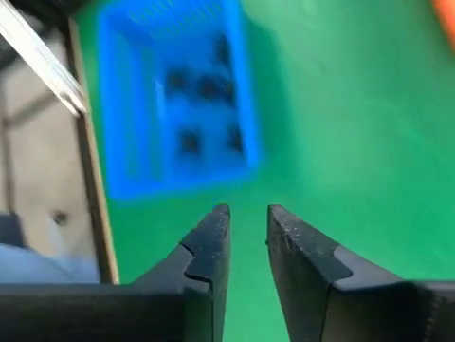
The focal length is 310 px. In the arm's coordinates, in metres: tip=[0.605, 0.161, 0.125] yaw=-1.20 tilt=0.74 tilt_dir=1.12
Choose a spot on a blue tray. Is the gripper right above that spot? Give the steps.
Blue tray: pixel (176, 95)
Going straight down, the gripper lands at: (331, 220)
Offset right in the image ≈ -0.118 m
Offset up in the image ≈ 0.104 m
Image right, in the arm's axes = (cos(yaw), sin(yaw)) = (cos(-1.20), sin(-1.20)) = (0.362, -0.932)
Image up, in the arm's axes = (-sin(yaw), cos(yaw)) = (0.932, 0.362)
Move = offset right · image right + offset up · image up = -0.118 · (0.362, -0.932) + 0.104 · (0.932, 0.362) = (0.054, 0.148) m
Target = tip + move = (0.605, 0.161) + (0.054, 0.148) = (0.659, 0.309) m
Distance to move = √(0.054² + 0.148²) = 0.158 m
Lined up (within 0.02 m)? 0.158 ≥ 0.02, so no
